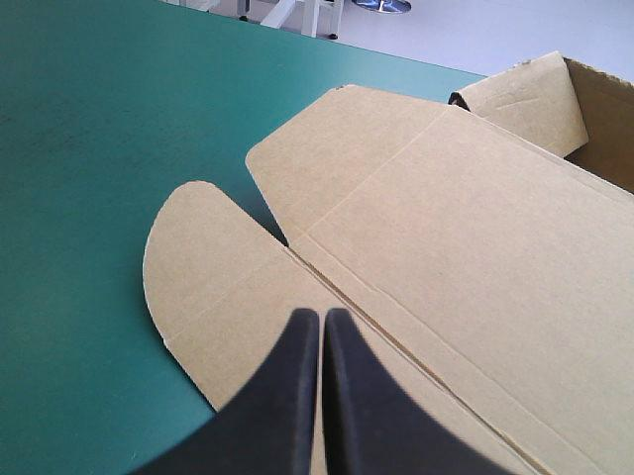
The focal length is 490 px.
Q1. In this picture, how far from the camera is the lid at [446, 219]? Answer in m. No need to be exact. Just the number.
A1. 0.33

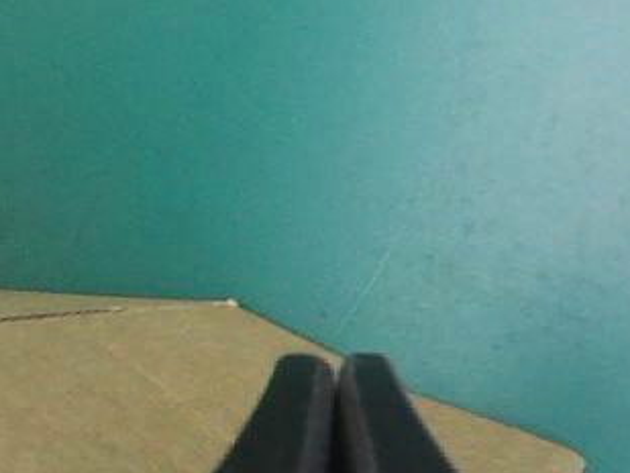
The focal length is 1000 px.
Q2. In this picture, how far from the camera is pixel [374, 149]? Answer in m. No need to be exact. Just the number.
A2. 0.27

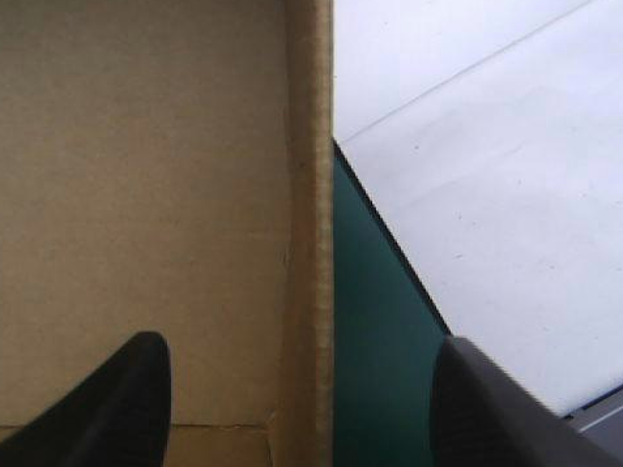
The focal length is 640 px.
Q3. In this picture, how far from the camera is pixel [470, 98]? Answer in m. No need to be exact. Just the number.
A3. 0.28

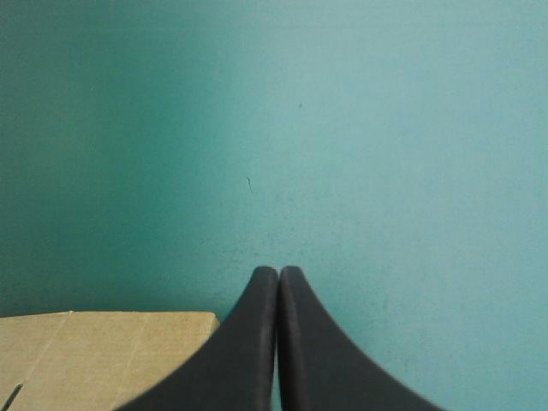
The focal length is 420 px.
Q4. In this picture, how far from the camera is pixel [235, 397]? Answer in m. No need to be exact. Just the number.
A4. 0.06

